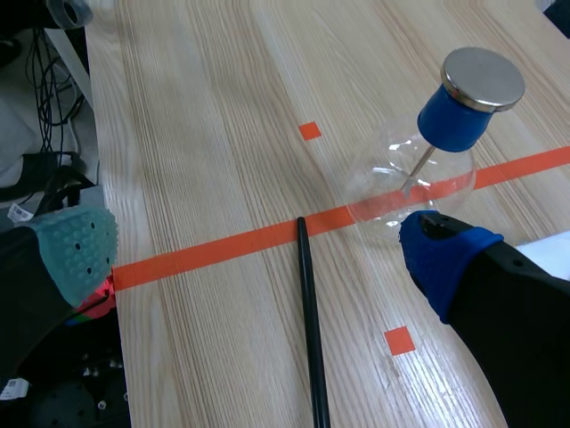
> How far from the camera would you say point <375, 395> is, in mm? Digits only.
258
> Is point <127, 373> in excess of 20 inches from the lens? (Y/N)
N.
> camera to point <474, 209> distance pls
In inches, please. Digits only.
13.1
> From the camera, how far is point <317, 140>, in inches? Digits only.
14.2
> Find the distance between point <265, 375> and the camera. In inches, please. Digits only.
10.2
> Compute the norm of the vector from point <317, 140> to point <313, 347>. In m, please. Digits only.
0.200
